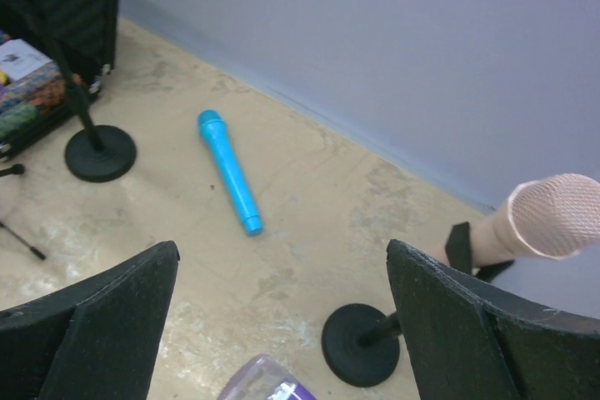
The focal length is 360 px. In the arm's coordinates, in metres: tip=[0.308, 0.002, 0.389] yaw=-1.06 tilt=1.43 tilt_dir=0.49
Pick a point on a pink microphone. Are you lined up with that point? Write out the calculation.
Pink microphone: at (556, 217)
Going straight down, the gripper lands at: (240, 386)
Gap right in the picture ≈ 0.157 m
Gap up in the picture ≈ 0.046 m
Picture right, in the arm's axes = (cos(yaw), sin(yaw)) = (cos(-1.06), sin(-1.06)) = (0.489, -0.872)
Picture up, in the arm's axes = (-sin(yaw), cos(yaw)) = (0.872, 0.489)
Move = gap right × picture right + gap up × picture up = 0.157 × (0.489, -0.872) + 0.046 × (0.872, 0.489) = (0.117, -0.114) m
Goal = tip + move = (0.308, 0.002) + (0.117, -0.114) = (0.425, -0.112) m
Distance to move = √(0.117² + (-0.114)²) = 0.163 m
Lined up (within 0.02 m)? 0.163 ≥ 0.02, so no
